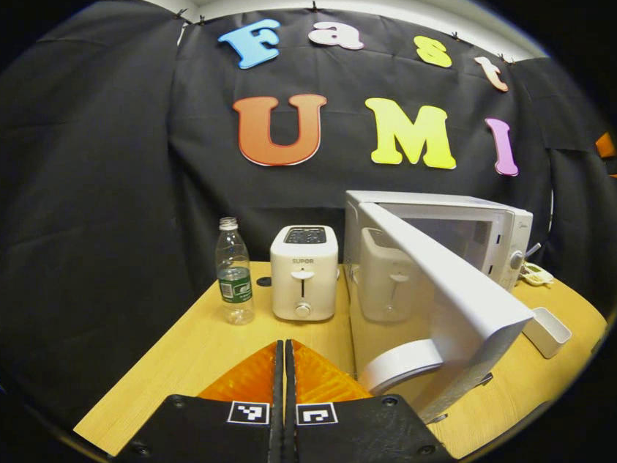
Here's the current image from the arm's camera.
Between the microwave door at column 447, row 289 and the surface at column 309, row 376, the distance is 8 cm.
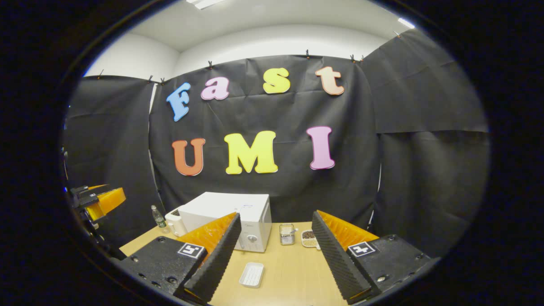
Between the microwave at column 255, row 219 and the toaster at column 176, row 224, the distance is 47 cm.
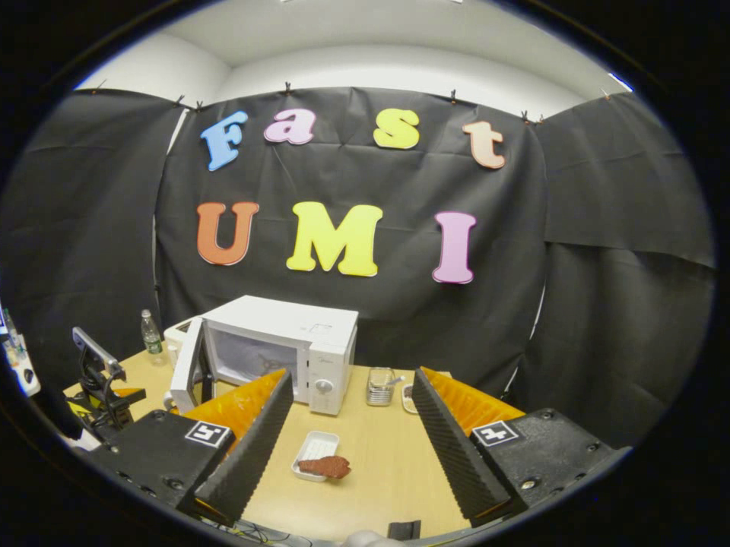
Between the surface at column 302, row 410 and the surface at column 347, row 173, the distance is 96 cm.
